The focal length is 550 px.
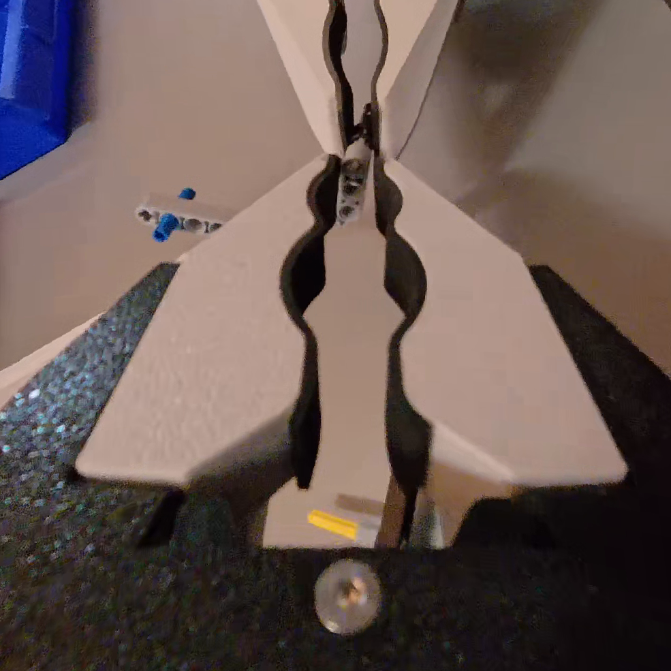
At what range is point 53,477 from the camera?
0.070 meters

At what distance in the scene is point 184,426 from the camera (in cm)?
7.4

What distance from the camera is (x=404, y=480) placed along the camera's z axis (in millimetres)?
83

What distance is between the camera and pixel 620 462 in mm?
69

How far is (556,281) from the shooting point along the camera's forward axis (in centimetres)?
9.2

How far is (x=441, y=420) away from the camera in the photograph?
7.3 cm

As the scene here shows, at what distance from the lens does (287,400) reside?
76 millimetres

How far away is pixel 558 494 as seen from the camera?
0.067 meters
